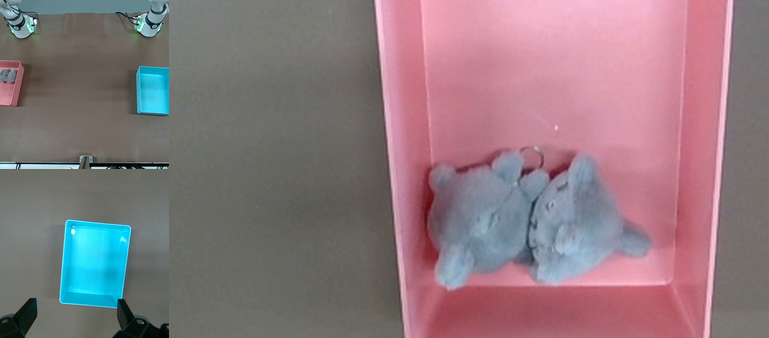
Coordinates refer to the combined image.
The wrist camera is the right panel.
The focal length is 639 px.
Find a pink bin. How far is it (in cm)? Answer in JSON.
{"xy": [552, 36], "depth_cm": 52.9}
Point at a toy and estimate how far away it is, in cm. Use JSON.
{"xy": [530, 223], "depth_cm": 53.4}
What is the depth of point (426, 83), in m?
0.545
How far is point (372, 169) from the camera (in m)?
0.572
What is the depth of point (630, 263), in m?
0.591
